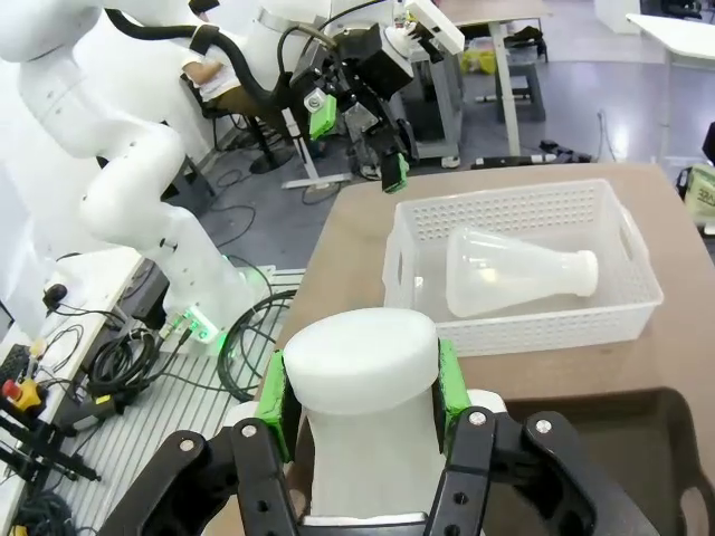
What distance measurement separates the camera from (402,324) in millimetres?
141

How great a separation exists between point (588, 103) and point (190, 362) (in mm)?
2983

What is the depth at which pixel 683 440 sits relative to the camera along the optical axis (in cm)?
26.1

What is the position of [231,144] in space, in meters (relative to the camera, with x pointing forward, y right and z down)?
(3.793, -1.275, -1.351)

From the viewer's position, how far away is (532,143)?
87.64 inches

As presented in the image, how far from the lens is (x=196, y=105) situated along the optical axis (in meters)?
3.409

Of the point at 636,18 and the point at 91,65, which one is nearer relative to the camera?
the point at 636,18

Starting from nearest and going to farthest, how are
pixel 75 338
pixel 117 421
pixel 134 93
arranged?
1. pixel 117 421
2. pixel 75 338
3. pixel 134 93

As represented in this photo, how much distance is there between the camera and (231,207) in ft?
9.133

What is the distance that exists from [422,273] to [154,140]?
0.484m

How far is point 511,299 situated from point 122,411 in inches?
29.77

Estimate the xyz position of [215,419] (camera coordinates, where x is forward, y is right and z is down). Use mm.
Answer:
(636, -246, 241)

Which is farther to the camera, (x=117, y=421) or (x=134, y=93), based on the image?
(x=134, y=93)

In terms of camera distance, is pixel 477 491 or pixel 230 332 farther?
pixel 230 332

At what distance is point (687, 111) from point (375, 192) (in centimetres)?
287.5

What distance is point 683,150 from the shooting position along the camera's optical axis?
5.838 ft

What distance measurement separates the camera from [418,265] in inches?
21.48

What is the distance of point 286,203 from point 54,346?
1889mm

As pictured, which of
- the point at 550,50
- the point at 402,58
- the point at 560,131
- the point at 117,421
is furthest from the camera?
the point at 550,50

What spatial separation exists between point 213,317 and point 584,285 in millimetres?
631

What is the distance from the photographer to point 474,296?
40.9 cm

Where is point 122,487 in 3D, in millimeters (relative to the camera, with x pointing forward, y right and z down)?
(571, -424, 375)

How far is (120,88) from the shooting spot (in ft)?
8.418
